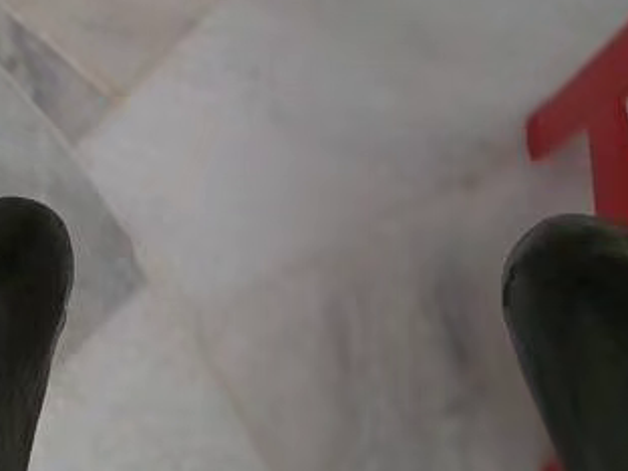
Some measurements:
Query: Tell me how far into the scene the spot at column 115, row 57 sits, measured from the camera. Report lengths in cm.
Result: Somewhere near 68.9 centimetres.
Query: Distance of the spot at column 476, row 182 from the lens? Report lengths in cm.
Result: Depth: 65.8 centimetres.
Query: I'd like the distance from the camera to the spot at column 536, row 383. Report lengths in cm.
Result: About 9.8 centimetres from the camera.
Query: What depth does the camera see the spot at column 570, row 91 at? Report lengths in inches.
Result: Roughly 23.8 inches from the viewpoint.
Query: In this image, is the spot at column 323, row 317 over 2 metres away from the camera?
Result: no
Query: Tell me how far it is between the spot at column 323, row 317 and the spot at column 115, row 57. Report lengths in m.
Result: About 0.287 metres.
